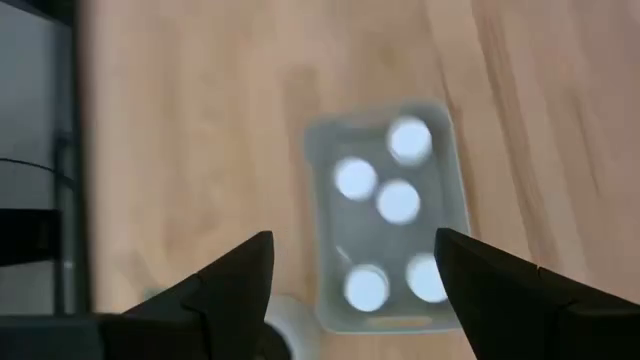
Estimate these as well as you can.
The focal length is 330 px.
Is the round caps at (398, 200) on the gripper's right or left side? Tell me briefly.
The round caps at (398, 200)? right.
Looking down the gripper's axis, how far ahead of the tips is the round caps at (398, 200)? Tell me briefly.
Roughly 16.7 cm ahead of the tips.
